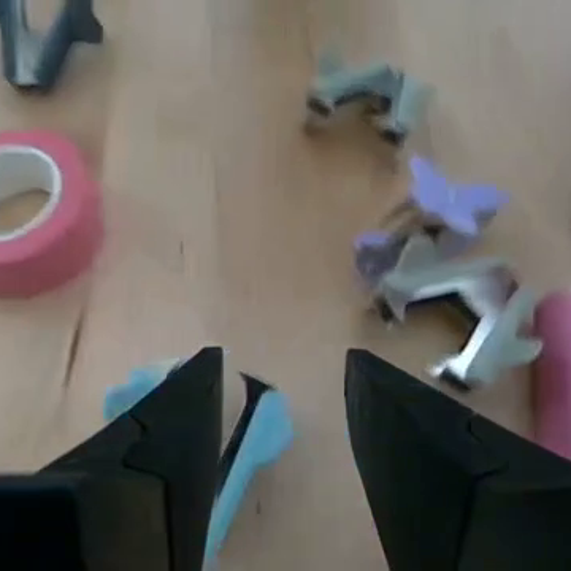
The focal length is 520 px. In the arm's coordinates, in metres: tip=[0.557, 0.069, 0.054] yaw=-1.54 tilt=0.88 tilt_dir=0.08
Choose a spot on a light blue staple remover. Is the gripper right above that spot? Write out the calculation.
Light blue staple remover: pixel (257, 432)
Spot straight below the gripper: (286, 429)
Error right in the picture ≈ -0.009 m
Error up in the picture ≈ -0.002 m
Picture right, in the arm's axes = (cos(yaw), sin(yaw)) = (cos(-1.54), sin(-1.54)) = (0.031, -1.000)
Picture up, in the arm's axes = (-sin(yaw), cos(yaw)) = (1.000, 0.031)
Move = error right * picture right + error up * picture up = -0.009 * (0.031, -1.000) + (-0.002) * (1.000, 0.031) = (-0.002, 0.009) m
Goal = tip + move = (0.557, 0.069) + (-0.002, 0.009) = (0.555, 0.078) m
Length of the move = sqrt((-0.002)^2 + 0.009^2) = 0.009 m
Lined up (within 0.02 m)? 0.009 < 0.02, so yes
